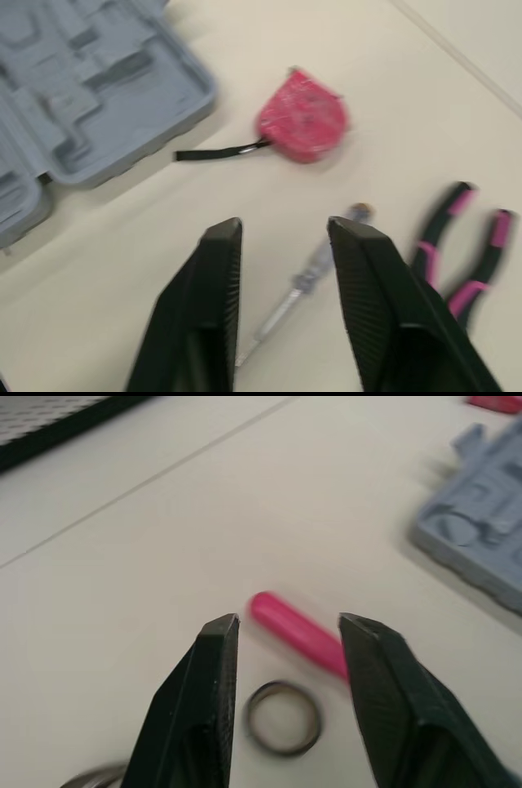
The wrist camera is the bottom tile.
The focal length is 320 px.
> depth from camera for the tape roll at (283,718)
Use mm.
Roughly 181mm
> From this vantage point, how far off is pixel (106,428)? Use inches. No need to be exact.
Roughly 13in
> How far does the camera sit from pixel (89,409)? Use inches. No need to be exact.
Roughly 12in
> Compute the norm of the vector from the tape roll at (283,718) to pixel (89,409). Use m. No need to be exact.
Roughly 0.33m
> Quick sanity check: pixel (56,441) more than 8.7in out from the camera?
Yep
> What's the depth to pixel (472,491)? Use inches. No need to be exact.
Roughly 10in
